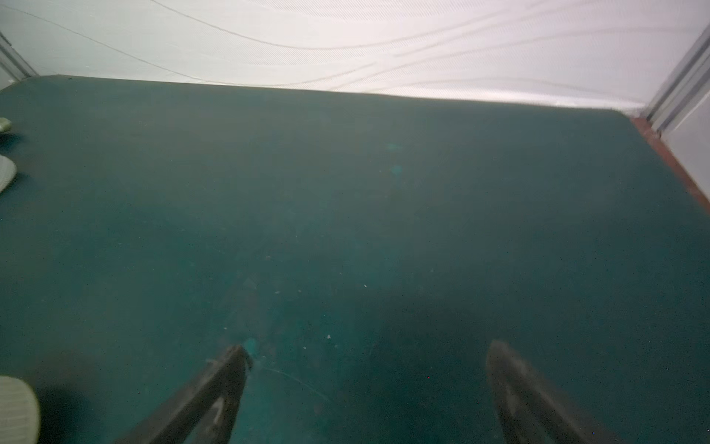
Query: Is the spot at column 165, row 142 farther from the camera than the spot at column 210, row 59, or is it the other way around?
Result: The spot at column 210, row 59 is further away.
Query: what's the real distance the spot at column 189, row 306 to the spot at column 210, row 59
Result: I get 43.2 centimeters.
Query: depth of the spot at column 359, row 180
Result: Depth: 29.4 centimeters.
